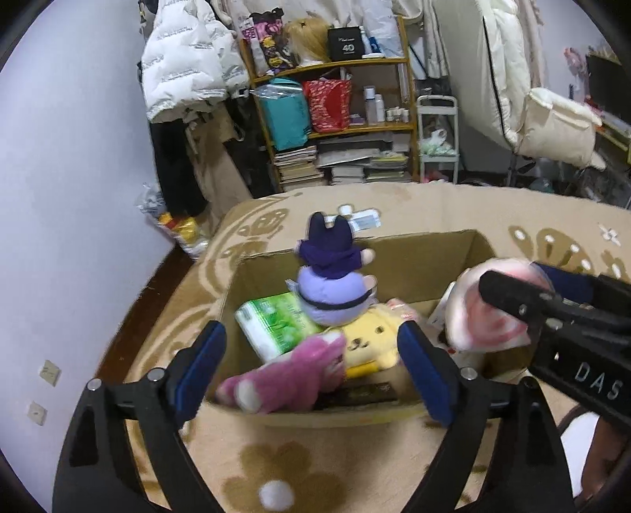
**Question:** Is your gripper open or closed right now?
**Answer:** My gripper is open.

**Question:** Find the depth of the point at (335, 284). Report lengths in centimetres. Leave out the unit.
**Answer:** 19.6

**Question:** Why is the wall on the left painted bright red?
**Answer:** It isn't red; it's pale bluish-white.

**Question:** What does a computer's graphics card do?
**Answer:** It processes images and video so they can be shown on a screen.

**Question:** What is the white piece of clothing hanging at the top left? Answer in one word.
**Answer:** Jacket

